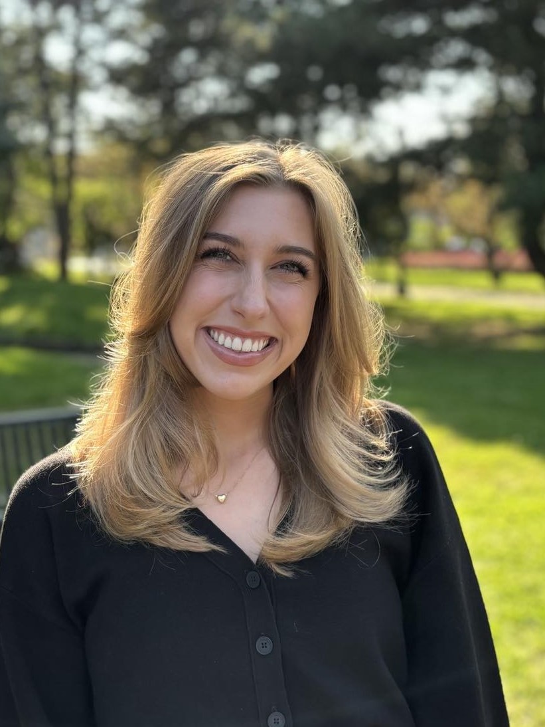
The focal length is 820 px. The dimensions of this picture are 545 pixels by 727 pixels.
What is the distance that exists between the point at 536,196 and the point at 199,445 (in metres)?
11.8

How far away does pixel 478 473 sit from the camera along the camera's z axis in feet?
21.1

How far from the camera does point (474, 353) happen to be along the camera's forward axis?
1418cm

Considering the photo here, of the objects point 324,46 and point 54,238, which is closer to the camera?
point 324,46

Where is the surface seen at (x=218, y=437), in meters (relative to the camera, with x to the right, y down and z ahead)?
(-0.12, 0.17, 1.83)

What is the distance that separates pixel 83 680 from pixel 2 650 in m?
0.17

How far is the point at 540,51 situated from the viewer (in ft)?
46.0

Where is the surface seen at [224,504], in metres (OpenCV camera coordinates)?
(-0.10, 0.30, 1.73)

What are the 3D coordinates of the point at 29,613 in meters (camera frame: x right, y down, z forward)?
(-0.46, 0.48, 1.57)

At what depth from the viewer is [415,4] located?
47.1 feet

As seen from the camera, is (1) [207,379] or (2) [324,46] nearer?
(1) [207,379]

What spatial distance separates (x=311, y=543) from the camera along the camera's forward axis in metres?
1.64

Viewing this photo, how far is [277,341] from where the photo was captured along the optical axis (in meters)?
1.72

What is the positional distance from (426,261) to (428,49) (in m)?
39.9

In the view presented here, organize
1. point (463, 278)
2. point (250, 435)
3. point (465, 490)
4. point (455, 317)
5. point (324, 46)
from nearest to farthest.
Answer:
1. point (250, 435)
2. point (465, 490)
3. point (324, 46)
4. point (455, 317)
5. point (463, 278)

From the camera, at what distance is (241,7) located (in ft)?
58.1

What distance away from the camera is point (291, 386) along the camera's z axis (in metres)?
1.95

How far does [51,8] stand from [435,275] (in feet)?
88.1

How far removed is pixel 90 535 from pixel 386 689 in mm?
655

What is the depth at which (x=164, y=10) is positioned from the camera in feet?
61.2

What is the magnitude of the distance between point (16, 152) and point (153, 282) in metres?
19.1

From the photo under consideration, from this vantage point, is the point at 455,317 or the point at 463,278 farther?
the point at 463,278

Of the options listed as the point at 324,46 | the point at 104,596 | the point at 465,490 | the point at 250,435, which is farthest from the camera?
the point at 324,46
